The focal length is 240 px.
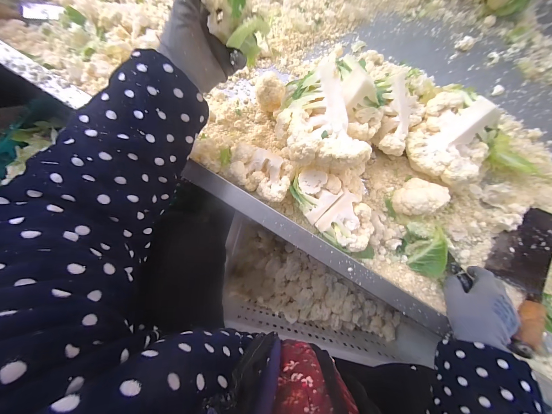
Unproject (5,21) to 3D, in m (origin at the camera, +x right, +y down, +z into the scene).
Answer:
(-0.483, -0.331, 0.428)

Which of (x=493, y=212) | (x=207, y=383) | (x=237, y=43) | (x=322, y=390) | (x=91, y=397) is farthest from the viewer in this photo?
(x=493, y=212)

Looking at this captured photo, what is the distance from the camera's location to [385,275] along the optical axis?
0.398m

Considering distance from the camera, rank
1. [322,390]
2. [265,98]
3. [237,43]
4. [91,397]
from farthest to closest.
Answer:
[265,98] → [237,43] → [322,390] → [91,397]

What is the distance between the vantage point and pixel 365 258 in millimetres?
396

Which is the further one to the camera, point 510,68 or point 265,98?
point 510,68

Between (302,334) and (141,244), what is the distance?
40.3 centimetres

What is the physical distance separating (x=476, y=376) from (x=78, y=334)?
39.9cm

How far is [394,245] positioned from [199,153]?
353 millimetres

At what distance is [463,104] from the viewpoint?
396 mm

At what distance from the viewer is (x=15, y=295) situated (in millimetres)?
138

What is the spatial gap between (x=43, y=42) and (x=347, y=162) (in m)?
0.564

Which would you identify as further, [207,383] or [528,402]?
[528,402]

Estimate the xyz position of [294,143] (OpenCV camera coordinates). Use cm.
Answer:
(2.5, -8.5, 32.2)

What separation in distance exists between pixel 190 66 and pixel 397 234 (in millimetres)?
397

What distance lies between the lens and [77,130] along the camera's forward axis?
21.8 centimetres

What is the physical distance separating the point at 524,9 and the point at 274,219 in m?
0.692

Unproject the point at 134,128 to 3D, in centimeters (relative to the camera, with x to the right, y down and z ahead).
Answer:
(-14.1, -7.8, 23.9)

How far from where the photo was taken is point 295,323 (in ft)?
1.885

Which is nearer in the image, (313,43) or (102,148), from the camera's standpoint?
(102,148)

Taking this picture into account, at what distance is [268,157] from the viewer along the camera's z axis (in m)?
0.345

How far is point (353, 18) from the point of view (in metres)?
0.479

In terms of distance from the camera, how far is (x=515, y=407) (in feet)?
0.849
